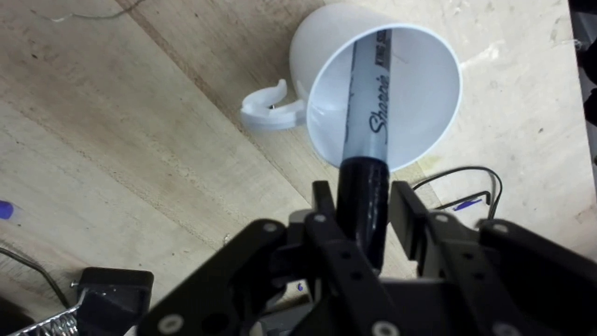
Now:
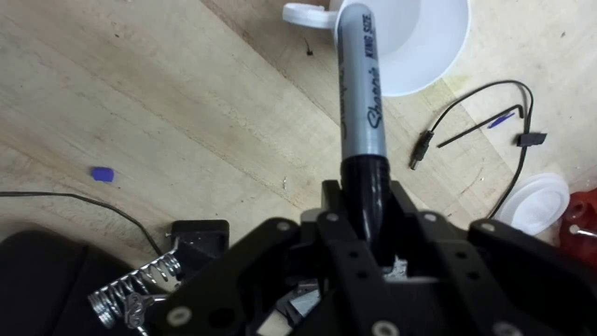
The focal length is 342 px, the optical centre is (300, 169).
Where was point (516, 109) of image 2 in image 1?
[483, 195]
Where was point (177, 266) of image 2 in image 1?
[76, 331]
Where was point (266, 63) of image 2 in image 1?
[220, 113]
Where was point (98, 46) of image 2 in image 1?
[7, 64]
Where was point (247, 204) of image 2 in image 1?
[180, 257]
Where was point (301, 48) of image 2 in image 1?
hidden
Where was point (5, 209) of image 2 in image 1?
out of view
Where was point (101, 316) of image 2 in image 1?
out of view
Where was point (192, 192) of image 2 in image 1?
[114, 239]
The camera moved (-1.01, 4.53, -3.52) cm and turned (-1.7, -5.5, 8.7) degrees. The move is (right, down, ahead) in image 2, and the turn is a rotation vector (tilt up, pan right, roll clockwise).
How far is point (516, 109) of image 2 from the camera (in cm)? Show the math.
Same point in image 1: (483, 195)
Lens distortion: small
With the camera's turn undone = (483, 195) rotated by (1.7, 5.5, -8.7) degrees = (529, 154)
Shift in y = 154 - 109 = 45 px
Pixels from centre = 154 - 169 = -15 px
Depth = (focal length * move down - pixels from centre * move ahead) / shift = (342 * 4.53 - (-15) * (-3.52)) / 45 = (1549.26 - 52.8) / 45 = 1496.46 / 45 = 33.3 cm
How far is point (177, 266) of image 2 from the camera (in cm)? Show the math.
Same point in image 1: (76, 331)
Lens distortion: small
With the camera's turn undone = (76, 331) rotated by (1.7, 5.5, -8.7) degrees = (147, 338)
Shift in y = 338 - 266 = 72 px
Pixels from centre = 338 - 169 = 169 px
Depth = (focal length * move down - pixels from centre * move ahead) / shift = (342 * 4.53 - 169 * (-3.52)) / 72 = (1549.26 - (-594.88)) / 72 = 2144.14 / 72 = 29.8 cm
